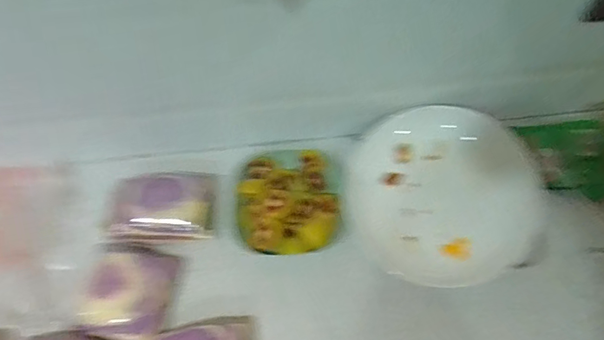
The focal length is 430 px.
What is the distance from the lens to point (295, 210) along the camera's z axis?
518 millimetres

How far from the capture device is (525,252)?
0.510 meters

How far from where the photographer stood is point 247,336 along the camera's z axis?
1.562 ft

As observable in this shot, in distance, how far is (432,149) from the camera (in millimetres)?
543

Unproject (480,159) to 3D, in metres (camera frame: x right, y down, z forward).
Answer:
(0.217, -0.013, 0.527)

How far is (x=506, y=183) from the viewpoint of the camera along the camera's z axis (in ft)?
1.725

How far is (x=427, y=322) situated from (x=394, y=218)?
124mm

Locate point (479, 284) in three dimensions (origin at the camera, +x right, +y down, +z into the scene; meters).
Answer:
(0.197, 0.127, 0.480)

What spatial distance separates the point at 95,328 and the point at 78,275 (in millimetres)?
93

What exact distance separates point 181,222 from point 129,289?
0.094m

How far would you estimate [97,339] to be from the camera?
0.475 metres

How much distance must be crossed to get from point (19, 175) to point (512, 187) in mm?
623

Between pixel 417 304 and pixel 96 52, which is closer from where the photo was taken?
pixel 417 304

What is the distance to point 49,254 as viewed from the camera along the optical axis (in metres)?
0.551

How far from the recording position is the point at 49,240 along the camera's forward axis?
55.4 centimetres

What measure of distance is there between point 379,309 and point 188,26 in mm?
417

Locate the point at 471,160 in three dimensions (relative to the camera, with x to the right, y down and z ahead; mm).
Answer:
(208, -12, 532)

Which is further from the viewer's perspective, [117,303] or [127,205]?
[127,205]

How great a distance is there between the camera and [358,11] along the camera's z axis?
18.66 inches

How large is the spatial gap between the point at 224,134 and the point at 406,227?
27.8cm
